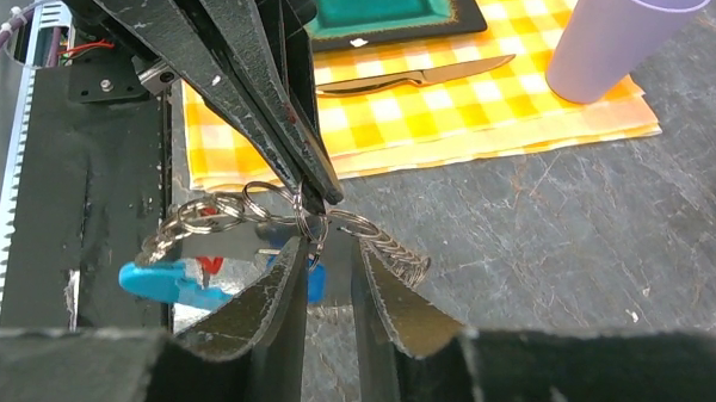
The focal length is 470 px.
the knife separation from fingertips: 34.6 cm
